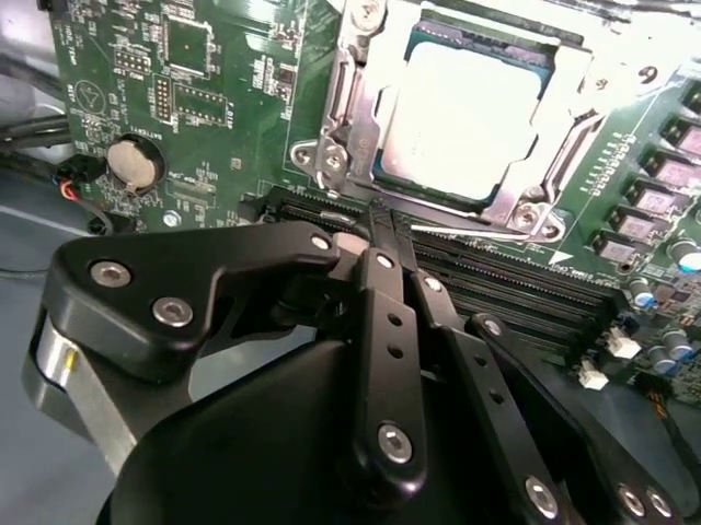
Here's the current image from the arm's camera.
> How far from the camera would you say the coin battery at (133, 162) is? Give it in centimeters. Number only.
17
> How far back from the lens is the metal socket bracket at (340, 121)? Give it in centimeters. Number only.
14
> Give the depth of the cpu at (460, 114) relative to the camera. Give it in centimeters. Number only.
13
